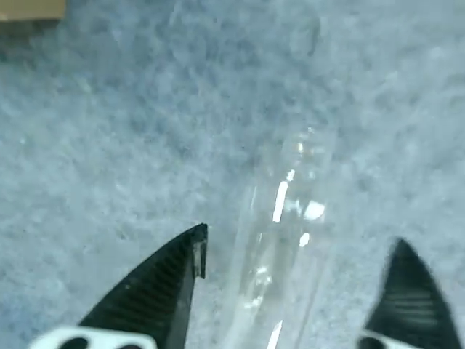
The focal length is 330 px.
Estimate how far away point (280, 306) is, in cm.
18.3
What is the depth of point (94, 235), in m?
0.168
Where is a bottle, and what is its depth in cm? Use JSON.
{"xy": [285, 239], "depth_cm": 16.3}
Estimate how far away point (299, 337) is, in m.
0.193
